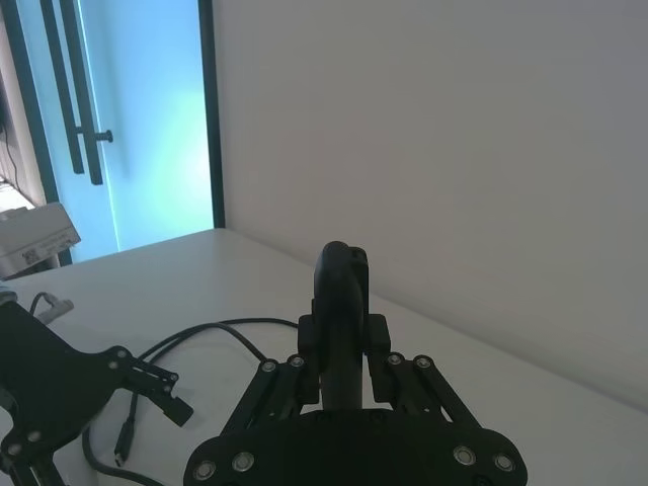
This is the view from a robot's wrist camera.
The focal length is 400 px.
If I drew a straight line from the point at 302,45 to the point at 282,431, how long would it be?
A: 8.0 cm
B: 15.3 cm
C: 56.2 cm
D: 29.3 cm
C
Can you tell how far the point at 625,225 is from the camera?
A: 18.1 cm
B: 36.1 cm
B
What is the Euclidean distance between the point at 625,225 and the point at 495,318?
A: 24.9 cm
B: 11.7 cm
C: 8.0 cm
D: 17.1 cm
D
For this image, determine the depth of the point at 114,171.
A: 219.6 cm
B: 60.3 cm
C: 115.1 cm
C
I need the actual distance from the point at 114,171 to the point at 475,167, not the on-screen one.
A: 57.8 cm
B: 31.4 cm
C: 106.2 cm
C
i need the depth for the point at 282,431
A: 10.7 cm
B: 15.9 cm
A
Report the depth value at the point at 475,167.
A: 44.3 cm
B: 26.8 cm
A
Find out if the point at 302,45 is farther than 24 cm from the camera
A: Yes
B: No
A
